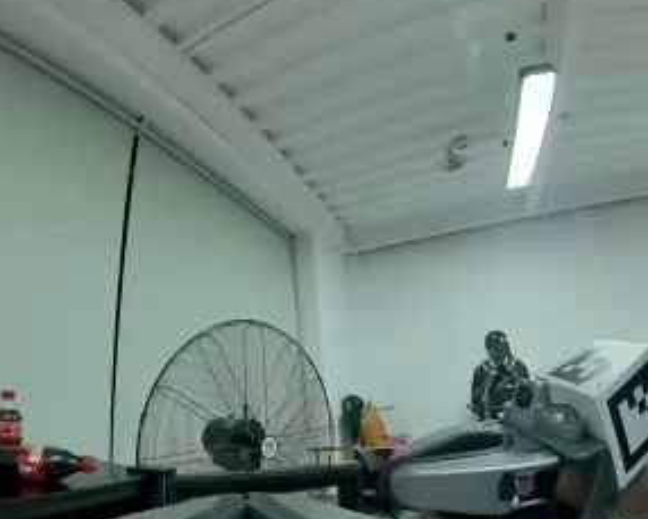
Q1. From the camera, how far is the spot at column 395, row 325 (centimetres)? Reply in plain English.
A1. Looking through the camera, the spot at column 395, row 325 is about 339.1 centimetres away.

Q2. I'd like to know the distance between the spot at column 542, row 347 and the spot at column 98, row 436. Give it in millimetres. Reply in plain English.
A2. Going straight from the spot at column 542, row 347 to the spot at column 98, row 436 covers 3506 millimetres.

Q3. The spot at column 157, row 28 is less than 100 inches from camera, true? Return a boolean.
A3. True

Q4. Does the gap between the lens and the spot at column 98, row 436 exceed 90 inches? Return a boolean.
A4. False

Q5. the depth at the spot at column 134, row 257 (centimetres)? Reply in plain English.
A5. In camera coordinates, the spot at column 134, row 257 has a depth of 139.7 centimetres.

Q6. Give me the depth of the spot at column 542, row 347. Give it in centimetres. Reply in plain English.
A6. The spot at column 542, row 347 has a depth from the camera of 296.6 centimetres.

